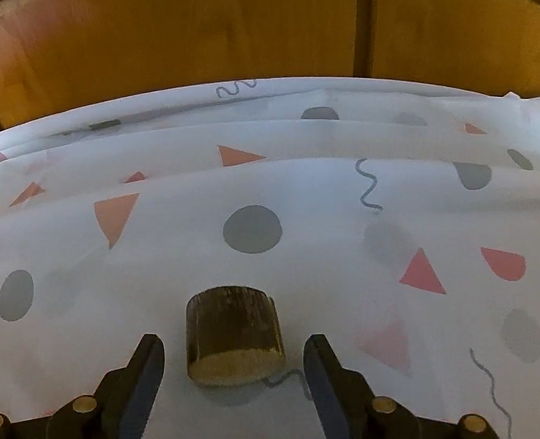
Comparing pixel (x=45, y=191) with pixel (x=405, y=75), the nearer to the camera is pixel (x=45, y=191).
The z-distance from the camera to pixel (x=64, y=433) is 5.1 cm.
Pixel (x=21, y=247) has a depth from the camera of 14.9 cm.
From pixel (x=45, y=191) to pixel (x=432, y=340) it is 25.4 cm.
Relative to the camera, pixel (x=363, y=135) sits at a depth of 22.6 cm.
The camera sees pixel (x=140, y=170) at a depth of 20.8 cm.
The actual distance between pixel (x=64, y=433) and pixel (x=140, y=170) is close to 18.2 cm.
